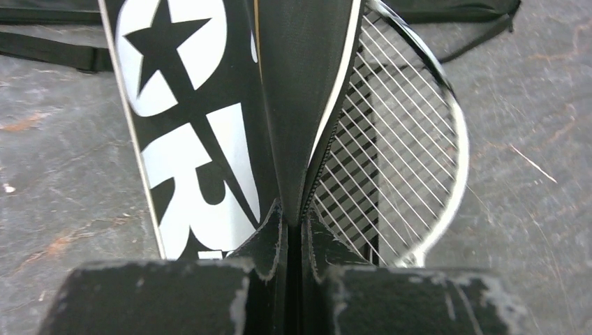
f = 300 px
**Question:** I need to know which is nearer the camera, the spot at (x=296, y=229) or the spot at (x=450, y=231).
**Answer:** spot at (x=296, y=229)

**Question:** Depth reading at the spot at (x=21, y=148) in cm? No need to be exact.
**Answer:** 23

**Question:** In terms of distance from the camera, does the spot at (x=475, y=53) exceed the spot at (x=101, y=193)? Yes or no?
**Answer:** Yes

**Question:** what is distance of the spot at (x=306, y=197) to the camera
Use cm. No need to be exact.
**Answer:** 11

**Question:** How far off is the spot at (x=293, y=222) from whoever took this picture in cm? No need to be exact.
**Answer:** 11

